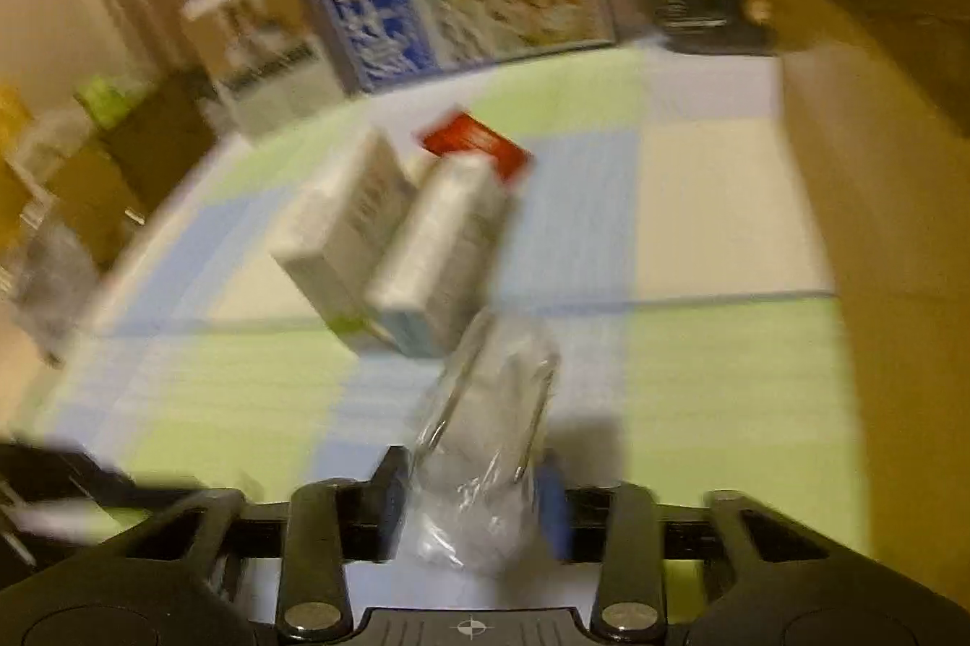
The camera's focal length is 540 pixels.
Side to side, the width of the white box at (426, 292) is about 0.052 m.
